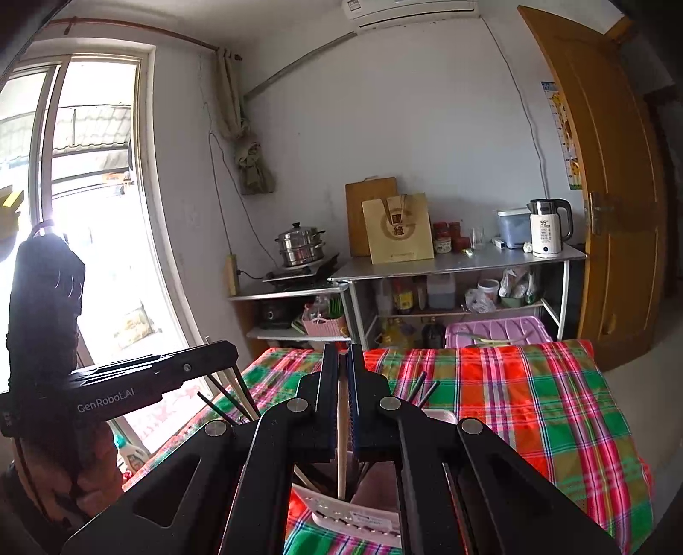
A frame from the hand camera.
From where this photo was taken, how far away is the spot at (397, 94)?
Answer:
The spot at (397, 94) sits about 1.21 m away.
What's the depth of the spot at (435, 182) in this frame?
Answer:
The depth is 1.31 m.
Tell me the distance between the camera and the spot at (316, 326).
Answer:
Around 1.31 m.
Now find how far the spot at (423, 470) is from the spot at (304, 78).
Answer:
1.94 m or so.
What is the distance between the camera and the spot at (304, 78)?
Answer:
The spot at (304, 78) sits about 1.34 m away.
